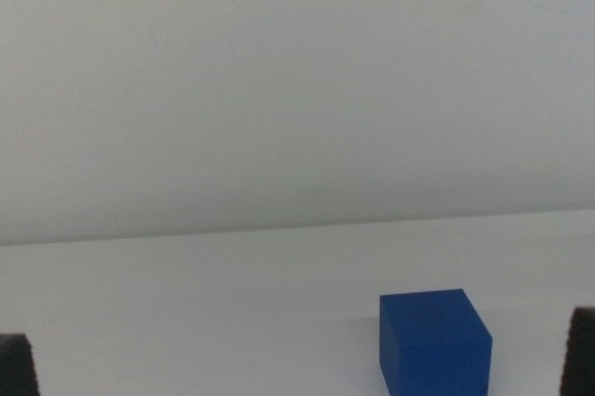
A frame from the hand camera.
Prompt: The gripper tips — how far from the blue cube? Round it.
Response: ~25 cm

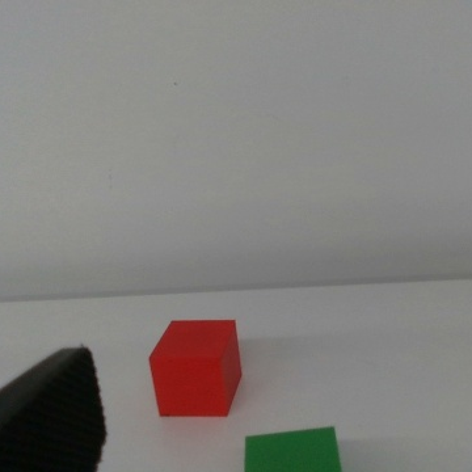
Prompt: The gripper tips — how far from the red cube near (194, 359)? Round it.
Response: ~29 cm

